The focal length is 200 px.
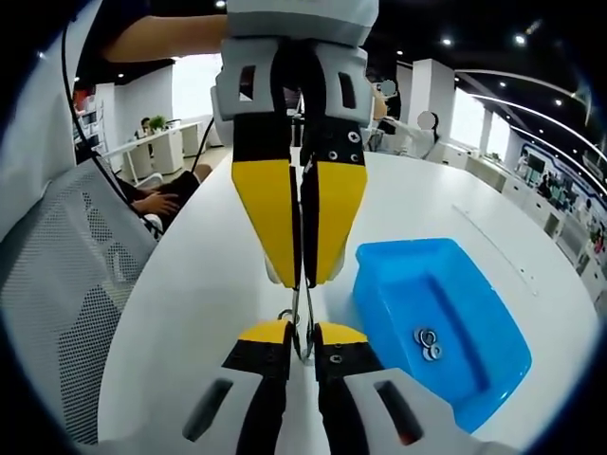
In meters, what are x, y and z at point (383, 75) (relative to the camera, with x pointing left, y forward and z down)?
(-0.706, 1.291, -1.411)

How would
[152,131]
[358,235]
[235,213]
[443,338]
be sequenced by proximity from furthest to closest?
[152,131]
[235,213]
[358,235]
[443,338]

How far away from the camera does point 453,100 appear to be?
2678 mm

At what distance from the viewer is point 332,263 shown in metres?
0.074

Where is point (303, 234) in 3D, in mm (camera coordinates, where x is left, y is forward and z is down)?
(0, 81, 1)

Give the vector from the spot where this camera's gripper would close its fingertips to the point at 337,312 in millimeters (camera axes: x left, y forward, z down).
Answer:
(-25, 42, 10)

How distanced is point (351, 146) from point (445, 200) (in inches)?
18.33

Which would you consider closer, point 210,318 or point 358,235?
point 210,318

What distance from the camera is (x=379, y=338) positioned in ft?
0.404

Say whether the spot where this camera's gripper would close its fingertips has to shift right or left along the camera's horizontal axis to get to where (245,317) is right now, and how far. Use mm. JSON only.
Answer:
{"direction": "left", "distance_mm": 56}

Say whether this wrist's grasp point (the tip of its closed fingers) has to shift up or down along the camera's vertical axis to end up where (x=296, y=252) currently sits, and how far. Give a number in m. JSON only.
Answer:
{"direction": "up", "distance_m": 0.054}

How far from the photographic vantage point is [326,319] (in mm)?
161

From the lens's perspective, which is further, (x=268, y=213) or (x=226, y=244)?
(x=226, y=244)

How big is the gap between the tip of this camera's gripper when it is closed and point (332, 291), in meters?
0.066

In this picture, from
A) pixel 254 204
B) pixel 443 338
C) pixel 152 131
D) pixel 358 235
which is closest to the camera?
pixel 254 204

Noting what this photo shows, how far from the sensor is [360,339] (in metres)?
0.082

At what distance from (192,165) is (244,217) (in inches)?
137.45

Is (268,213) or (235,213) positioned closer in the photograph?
(268,213)

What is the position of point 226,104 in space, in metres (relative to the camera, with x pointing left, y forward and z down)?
(0.032, 0.066, -0.052)

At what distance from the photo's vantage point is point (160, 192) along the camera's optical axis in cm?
66.8

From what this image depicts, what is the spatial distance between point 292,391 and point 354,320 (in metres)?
0.081

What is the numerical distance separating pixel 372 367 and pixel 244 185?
0.082 m

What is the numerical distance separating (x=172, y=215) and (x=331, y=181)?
79.2 cm

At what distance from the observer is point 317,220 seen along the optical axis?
0.235ft

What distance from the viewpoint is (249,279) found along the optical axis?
0.194 metres

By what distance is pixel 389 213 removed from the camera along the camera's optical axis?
0.321m

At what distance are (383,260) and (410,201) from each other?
0.267 meters
